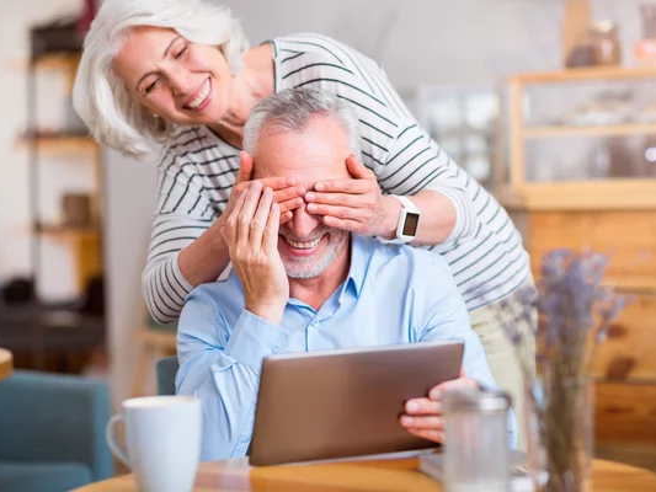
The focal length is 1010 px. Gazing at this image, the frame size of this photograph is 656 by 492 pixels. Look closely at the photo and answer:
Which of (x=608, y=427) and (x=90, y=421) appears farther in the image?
(x=608, y=427)

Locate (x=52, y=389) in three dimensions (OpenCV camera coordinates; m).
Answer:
(-0.73, 0.38, 2.65)

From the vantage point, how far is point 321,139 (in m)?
1.56

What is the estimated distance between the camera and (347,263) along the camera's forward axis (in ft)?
5.35

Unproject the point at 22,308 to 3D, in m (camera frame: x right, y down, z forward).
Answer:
(-1.80, 0.37, 5.93)

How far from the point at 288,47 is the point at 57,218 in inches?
196

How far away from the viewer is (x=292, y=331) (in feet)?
5.10

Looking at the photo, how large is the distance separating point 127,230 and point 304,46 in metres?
2.69

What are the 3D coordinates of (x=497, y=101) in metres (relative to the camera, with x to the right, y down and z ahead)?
(0.65, -0.55, 3.82)

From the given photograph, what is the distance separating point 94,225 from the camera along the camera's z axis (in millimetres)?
6088

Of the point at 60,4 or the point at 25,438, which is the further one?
the point at 60,4

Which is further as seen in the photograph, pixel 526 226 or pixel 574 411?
pixel 526 226

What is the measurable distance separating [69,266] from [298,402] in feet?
18.1

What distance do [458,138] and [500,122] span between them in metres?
0.34

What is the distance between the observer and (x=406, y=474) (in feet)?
3.93

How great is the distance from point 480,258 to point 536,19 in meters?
2.30

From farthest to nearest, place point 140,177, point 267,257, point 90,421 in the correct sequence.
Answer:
1. point 140,177
2. point 90,421
3. point 267,257

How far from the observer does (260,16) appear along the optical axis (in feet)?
13.9

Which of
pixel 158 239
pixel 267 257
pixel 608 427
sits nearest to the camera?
pixel 267 257

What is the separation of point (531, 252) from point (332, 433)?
2.32 m

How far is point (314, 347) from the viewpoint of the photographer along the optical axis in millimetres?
1535

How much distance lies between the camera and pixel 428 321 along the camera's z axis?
5.09ft

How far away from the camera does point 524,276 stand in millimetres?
1994
